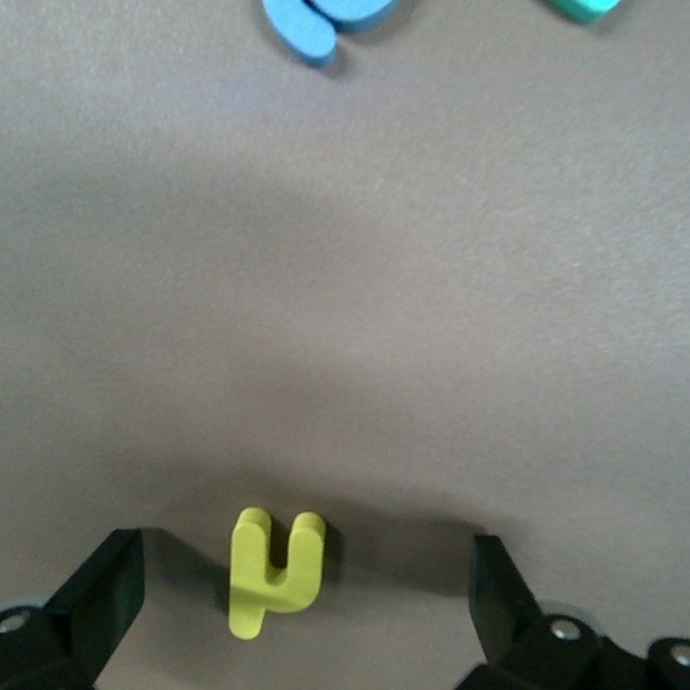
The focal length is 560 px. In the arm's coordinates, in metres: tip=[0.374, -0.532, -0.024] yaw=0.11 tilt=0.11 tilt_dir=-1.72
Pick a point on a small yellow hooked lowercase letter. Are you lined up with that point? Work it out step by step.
Small yellow hooked lowercase letter: pixel (262, 588)
Spot straight below the gripper: (307, 561)
Gap right in the picture ≈ -0.009 m
Gap up in the picture ≈ 0.006 m (measured parallel to the ground, though from here the point appears below the landing spot)
Picture right, in the arm's axes = (cos(yaw), sin(yaw)) = (cos(0.11), sin(0.11)) = (0.994, 0.110)
Picture up, in the arm's axes = (-sin(yaw), cos(yaw)) = (-0.110, 0.994)
Move = gap right × picture right + gap up × picture up = -0.009 × (0.994, 0.110) + 0.006 × (-0.110, 0.994) = (-0.010, 0.005) m
New position = tip + move = (0.374, -0.532) + (-0.010, 0.005) = (0.364, -0.527) m
Length of the move = √((-0.010)² + 0.005²) = 0.011 m
Lined up (within 0.02 m)? 0.011 < 0.02, so yes
